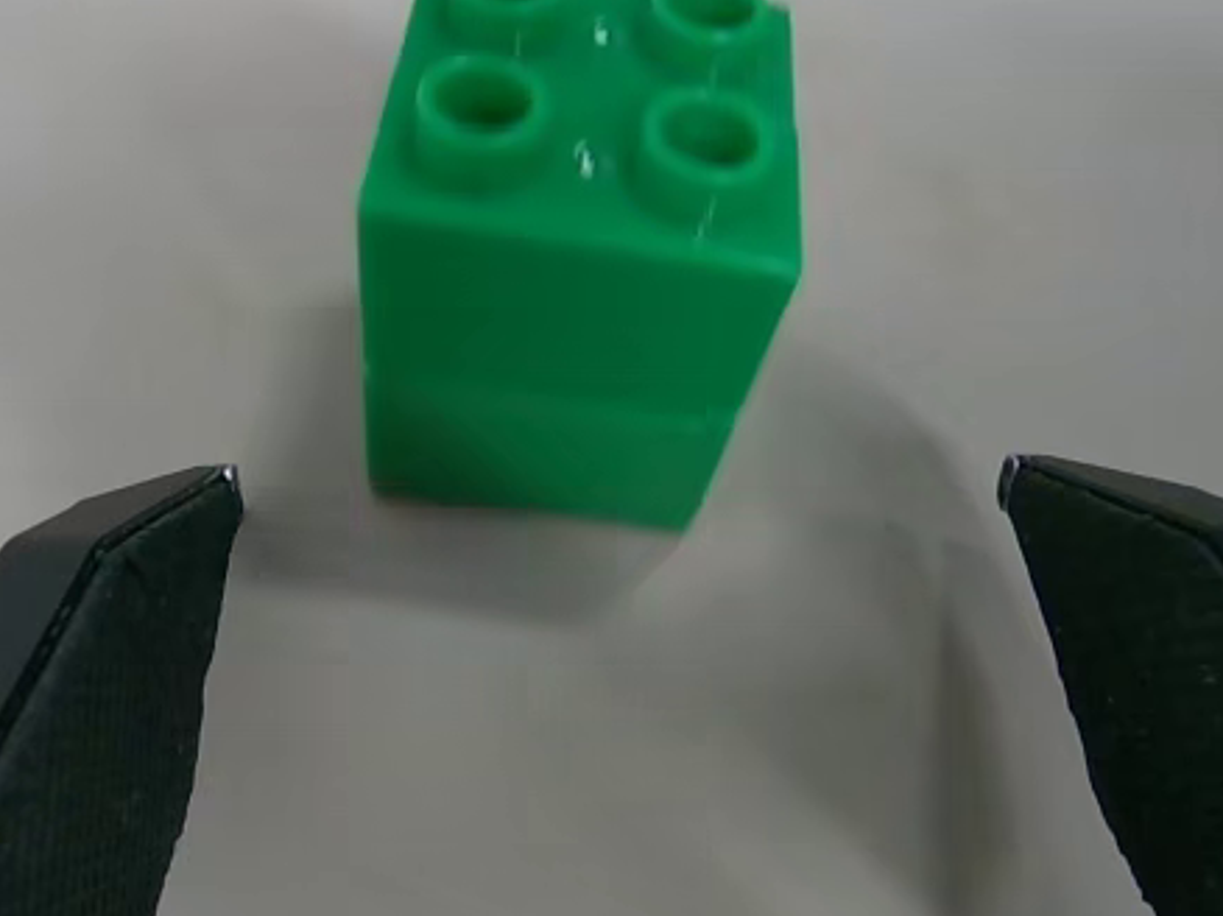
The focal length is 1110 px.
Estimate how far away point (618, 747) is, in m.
0.091
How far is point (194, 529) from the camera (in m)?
0.088
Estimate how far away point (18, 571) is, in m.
0.071
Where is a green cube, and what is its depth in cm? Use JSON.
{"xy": [579, 196], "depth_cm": 7.7}
